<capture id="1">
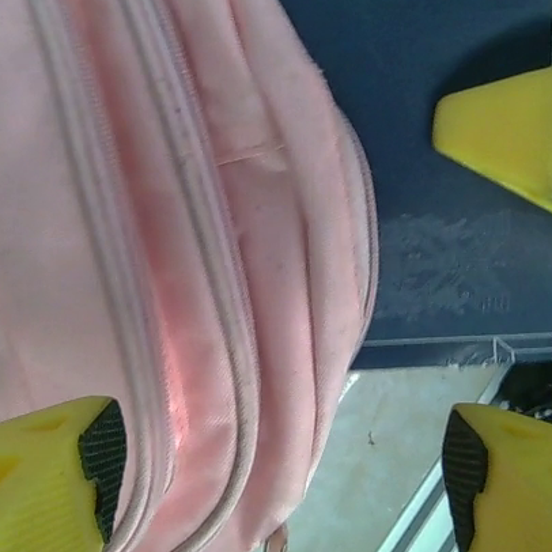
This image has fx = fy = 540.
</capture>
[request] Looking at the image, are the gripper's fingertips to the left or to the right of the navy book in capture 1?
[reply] left
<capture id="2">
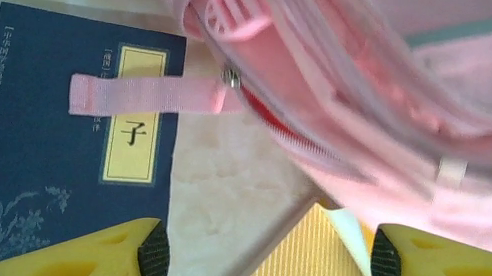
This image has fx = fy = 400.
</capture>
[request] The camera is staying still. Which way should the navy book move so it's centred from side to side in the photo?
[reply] right
